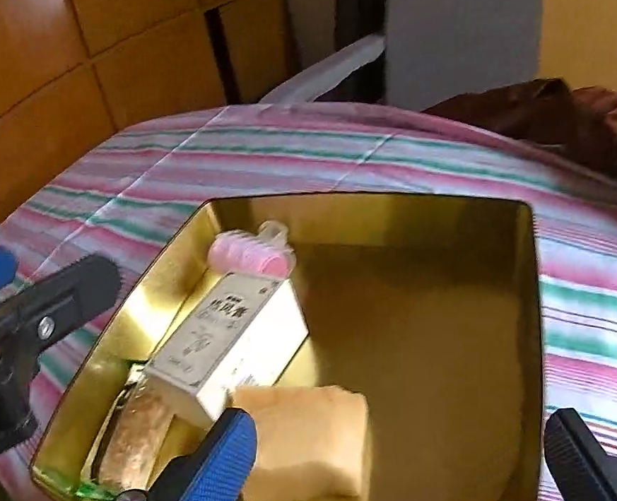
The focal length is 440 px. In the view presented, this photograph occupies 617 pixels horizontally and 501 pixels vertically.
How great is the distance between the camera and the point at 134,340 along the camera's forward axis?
1.030 ft

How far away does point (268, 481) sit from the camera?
7.67 inches

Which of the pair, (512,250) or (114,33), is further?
(114,33)

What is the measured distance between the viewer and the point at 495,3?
0.780 m

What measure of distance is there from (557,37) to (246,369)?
0.892 m

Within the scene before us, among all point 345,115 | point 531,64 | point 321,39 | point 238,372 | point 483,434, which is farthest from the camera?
point 321,39

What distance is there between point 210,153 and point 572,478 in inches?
23.54

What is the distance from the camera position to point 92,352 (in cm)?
27.5

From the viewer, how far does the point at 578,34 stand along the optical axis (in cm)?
69.4

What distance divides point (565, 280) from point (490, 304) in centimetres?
6.5

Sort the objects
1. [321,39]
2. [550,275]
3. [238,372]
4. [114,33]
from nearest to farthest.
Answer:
[238,372] → [550,275] → [114,33] → [321,39]

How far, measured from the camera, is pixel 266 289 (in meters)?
0.275

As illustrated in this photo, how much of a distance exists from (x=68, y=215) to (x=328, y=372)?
527 millimetres

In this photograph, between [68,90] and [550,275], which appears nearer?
[550,275]

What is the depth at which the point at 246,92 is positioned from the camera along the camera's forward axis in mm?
1304

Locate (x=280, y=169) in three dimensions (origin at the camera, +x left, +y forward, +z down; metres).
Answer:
(0.034, 0.511, -0.095)

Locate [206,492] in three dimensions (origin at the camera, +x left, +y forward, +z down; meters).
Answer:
(0.026, 0.085, 0.053)

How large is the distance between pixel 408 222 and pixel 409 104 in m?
0.794

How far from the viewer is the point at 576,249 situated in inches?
11.85

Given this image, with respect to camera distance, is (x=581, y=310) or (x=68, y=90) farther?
(x=68, y=90)

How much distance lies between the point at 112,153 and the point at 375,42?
655 millimetres

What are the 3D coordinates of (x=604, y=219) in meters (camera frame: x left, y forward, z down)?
(-0.258, 0.320, -0.033)

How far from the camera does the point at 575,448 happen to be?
0.079 metres
